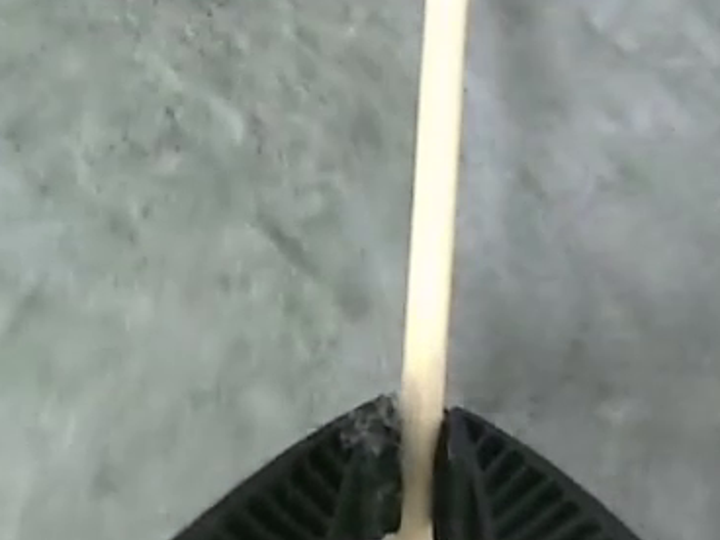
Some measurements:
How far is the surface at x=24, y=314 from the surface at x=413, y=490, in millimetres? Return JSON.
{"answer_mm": 68}

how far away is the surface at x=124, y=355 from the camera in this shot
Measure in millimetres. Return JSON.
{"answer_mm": 150}

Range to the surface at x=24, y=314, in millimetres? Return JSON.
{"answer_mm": 148}

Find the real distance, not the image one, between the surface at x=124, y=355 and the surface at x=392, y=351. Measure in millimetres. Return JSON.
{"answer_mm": 44}

